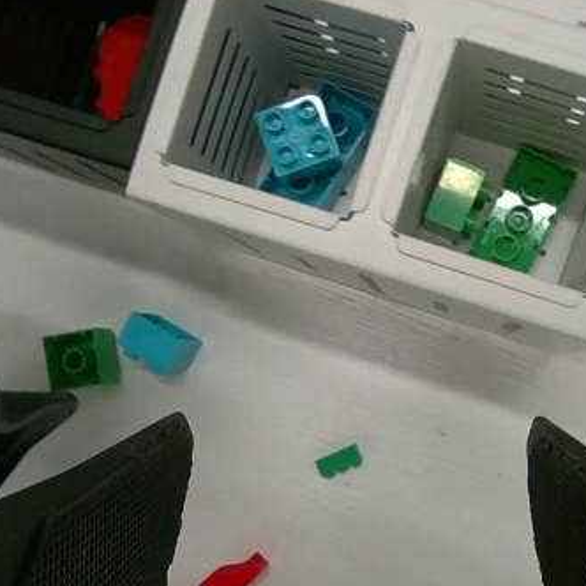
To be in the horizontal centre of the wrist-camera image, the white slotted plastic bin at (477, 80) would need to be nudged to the left.
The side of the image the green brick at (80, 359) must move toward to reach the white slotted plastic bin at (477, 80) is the right.
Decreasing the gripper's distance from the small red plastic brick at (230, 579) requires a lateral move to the left.
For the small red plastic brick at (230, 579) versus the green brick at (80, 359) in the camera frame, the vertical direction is down.
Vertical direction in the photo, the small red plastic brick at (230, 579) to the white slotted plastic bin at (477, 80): up.
